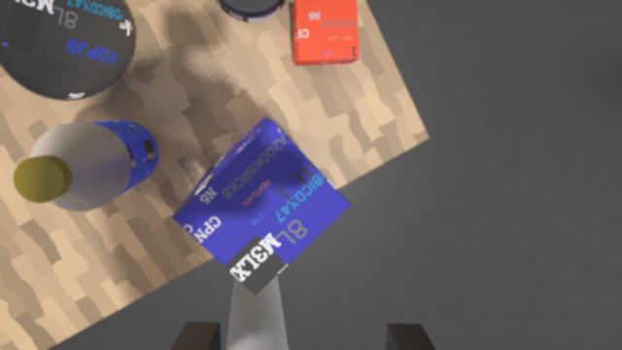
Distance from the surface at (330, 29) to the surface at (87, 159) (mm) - 262 millimeters
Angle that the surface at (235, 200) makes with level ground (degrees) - 0 degrees
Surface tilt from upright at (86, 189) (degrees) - 29 degrees
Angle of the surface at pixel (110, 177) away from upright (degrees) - 29 degrees
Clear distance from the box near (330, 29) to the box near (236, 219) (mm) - 67 millimeters
